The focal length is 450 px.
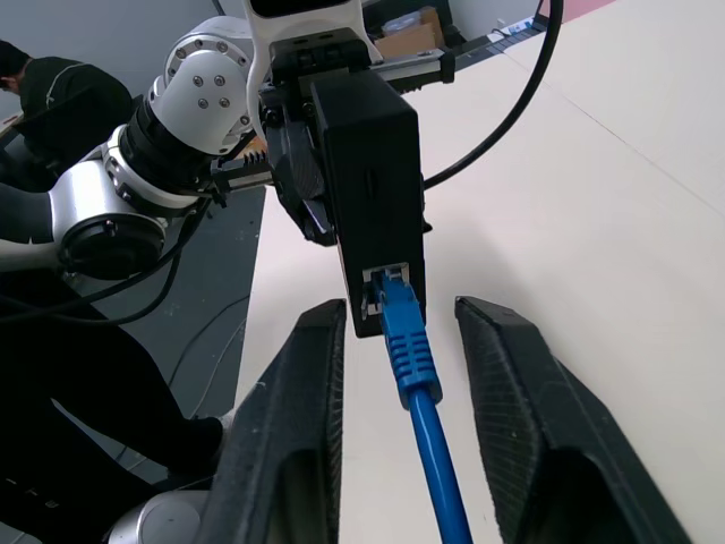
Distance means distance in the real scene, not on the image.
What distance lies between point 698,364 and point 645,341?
28 millimetres

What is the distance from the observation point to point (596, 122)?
0.43 meters

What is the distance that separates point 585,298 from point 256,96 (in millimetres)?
247

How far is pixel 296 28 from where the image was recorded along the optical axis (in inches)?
6.66

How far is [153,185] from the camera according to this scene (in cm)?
27.0

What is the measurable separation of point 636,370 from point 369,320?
8.13 inches

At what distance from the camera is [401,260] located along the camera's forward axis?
4.70 inches

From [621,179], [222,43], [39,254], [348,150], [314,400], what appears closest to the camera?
[314,400]

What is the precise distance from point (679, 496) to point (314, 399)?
229 mm

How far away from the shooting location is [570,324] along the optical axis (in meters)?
0.29

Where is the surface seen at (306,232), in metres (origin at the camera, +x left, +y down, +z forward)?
(0.015, -0.012, 0.140)

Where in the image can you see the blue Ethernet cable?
(412, 370)

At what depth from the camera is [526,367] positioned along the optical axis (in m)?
0.07

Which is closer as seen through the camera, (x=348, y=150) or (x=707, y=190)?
(x=348, y=150)

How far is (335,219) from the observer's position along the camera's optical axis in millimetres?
112

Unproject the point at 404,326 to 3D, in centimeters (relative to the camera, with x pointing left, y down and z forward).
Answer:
(-1.1, 1.2, 9.9)

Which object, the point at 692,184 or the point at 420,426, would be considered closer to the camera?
the point at 420,426

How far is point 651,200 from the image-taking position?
339 mm
